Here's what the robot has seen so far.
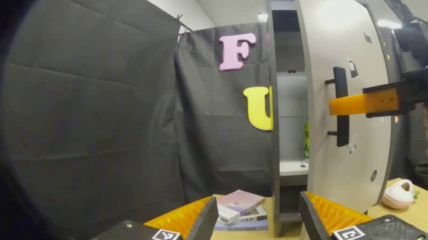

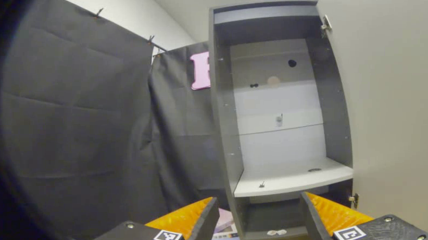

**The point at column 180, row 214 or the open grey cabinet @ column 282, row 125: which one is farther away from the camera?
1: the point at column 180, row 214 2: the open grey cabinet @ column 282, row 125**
2: the open grey cabinet @ column 282, row 125

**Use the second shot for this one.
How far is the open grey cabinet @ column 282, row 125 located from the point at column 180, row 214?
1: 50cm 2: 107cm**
1: 50cm

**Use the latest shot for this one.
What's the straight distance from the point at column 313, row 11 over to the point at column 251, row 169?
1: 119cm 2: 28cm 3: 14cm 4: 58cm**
4: 58cm

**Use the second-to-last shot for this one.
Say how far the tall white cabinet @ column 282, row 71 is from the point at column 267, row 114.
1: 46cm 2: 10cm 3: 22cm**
1: 46cm

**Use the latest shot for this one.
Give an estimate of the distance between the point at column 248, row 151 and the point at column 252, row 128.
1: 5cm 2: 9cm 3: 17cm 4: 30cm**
2: 9cm

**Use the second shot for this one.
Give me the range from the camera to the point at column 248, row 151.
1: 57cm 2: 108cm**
1: 57cm

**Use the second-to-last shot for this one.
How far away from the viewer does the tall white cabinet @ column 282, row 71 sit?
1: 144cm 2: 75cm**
2: 75cm

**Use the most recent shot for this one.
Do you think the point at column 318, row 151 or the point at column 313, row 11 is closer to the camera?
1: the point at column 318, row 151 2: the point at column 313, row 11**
2: the point at column 313, row 11

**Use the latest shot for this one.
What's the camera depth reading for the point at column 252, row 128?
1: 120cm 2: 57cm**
2: 57cm

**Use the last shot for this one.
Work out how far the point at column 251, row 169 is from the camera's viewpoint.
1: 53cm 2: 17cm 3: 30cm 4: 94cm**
1: 53cm

